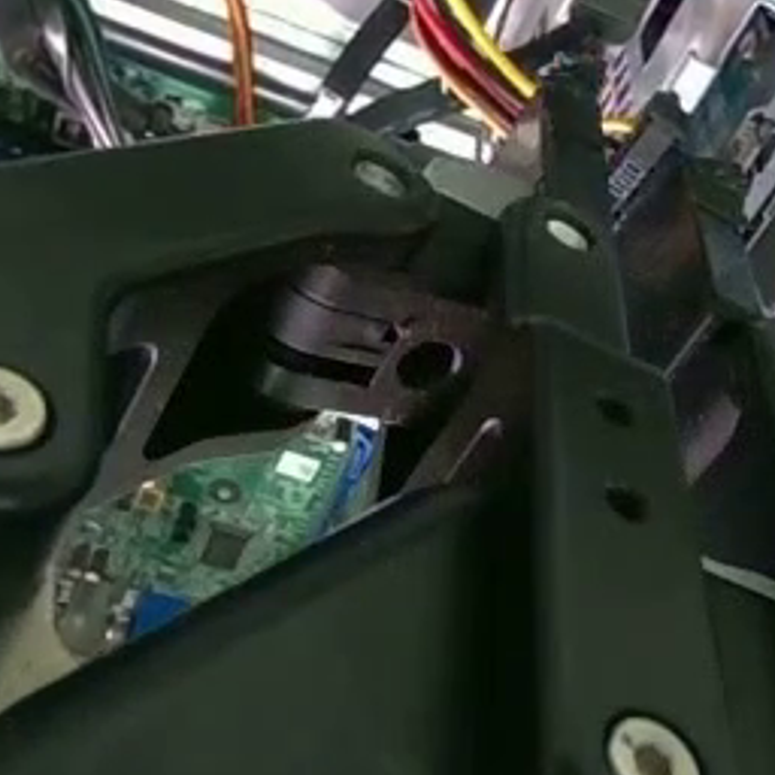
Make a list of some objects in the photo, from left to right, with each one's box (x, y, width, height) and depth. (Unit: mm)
1. green circuit board: [54, 418, 312, 239], 453 mm
2. blue plastic latch: [127, 590, 67, 49], 459 mm

